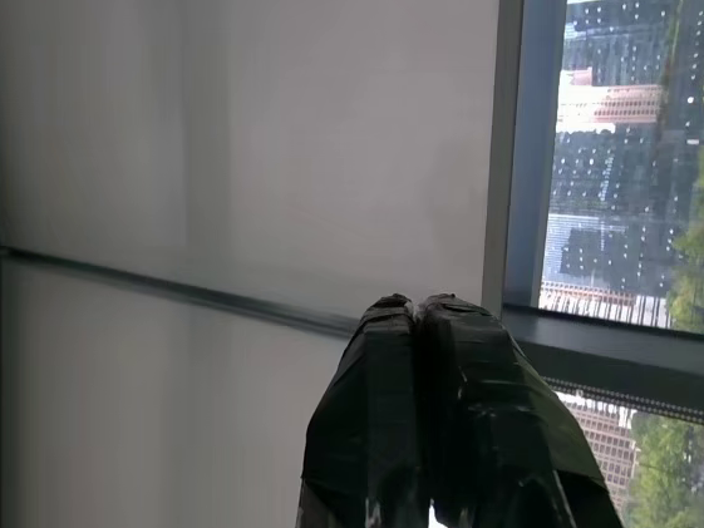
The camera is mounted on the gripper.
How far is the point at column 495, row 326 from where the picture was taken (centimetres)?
7.6 cm

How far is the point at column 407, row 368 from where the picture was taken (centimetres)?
6.8 cm

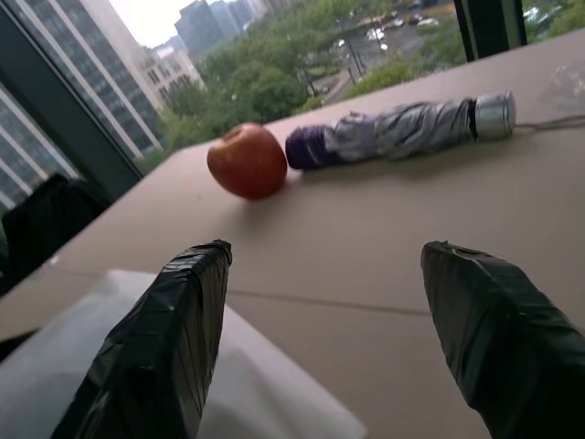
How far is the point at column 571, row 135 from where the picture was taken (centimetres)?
25.2 cm

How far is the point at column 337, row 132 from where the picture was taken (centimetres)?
38.6 cm

